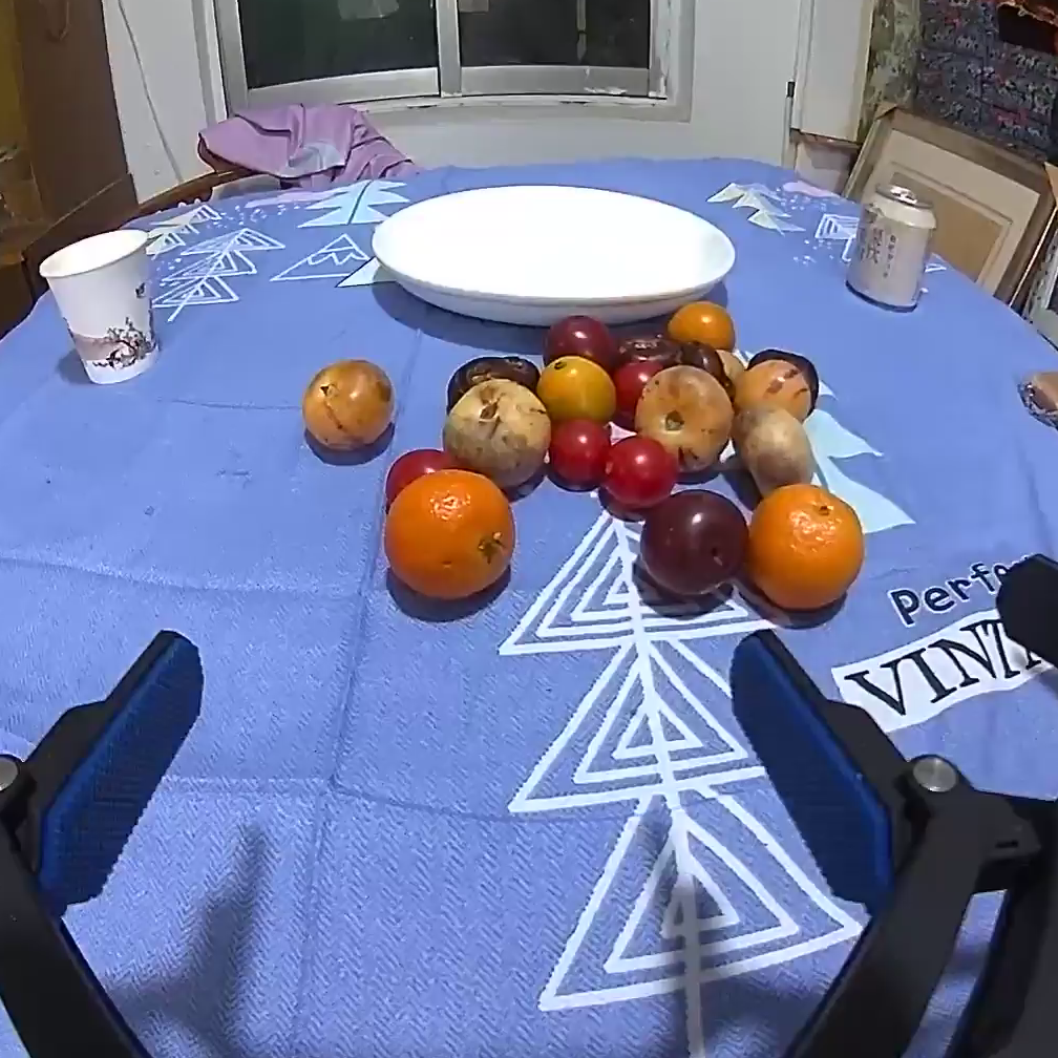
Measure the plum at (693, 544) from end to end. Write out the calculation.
Physical size ~ 3.9 cm
Opposite edges: (688, 601), (699, 490)
Size in the image = sqrt((699 - 688)**2 + (601 - 490)**2) = 112 px
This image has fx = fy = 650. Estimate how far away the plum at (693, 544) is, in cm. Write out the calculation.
Distance from the camera = focal length * physical size / size in the image = 650 * 3.9 / 112 = 22.6 cm
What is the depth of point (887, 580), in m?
0.222
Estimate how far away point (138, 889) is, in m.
0.140
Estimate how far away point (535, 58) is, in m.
1.396
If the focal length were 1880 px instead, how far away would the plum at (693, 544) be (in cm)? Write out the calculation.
Distance from the camera = focal length * physical size / size in the image = 1880 * 3.9 / 112 = 65.5 cm
